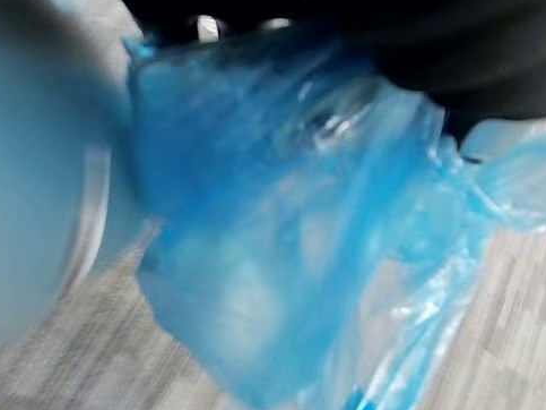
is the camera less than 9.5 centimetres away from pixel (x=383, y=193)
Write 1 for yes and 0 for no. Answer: 0
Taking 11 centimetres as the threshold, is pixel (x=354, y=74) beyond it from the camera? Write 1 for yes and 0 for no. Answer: 0
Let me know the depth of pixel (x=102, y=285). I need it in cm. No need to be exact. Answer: ~52 centimetres.
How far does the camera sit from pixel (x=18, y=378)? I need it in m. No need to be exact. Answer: ~0.48 metres.
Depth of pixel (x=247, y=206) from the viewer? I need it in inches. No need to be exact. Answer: ~6 inches.
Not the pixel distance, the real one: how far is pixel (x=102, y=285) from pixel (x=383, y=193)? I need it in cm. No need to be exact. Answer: ~49 centimetres.
